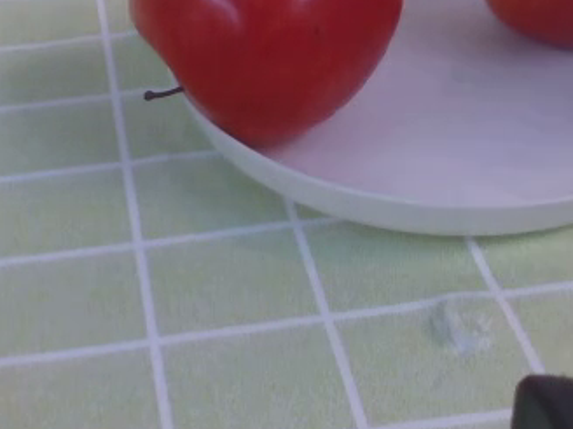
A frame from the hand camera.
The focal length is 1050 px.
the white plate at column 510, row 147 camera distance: 34.8 cm
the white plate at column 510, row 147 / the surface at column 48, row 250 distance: 15.1 cm
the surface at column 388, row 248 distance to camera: 31.6 cm
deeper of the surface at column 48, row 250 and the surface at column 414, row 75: The surface at column 414, row 75
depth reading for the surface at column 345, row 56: 31.0 cm
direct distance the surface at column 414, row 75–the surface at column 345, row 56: 7.5 cm
